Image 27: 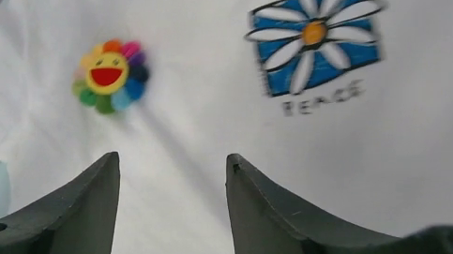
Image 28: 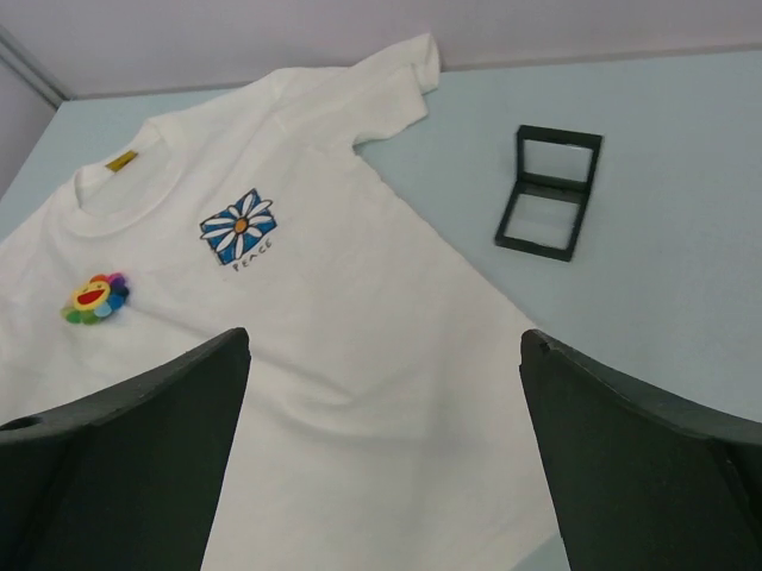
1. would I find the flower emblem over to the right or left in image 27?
right
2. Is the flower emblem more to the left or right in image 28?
left
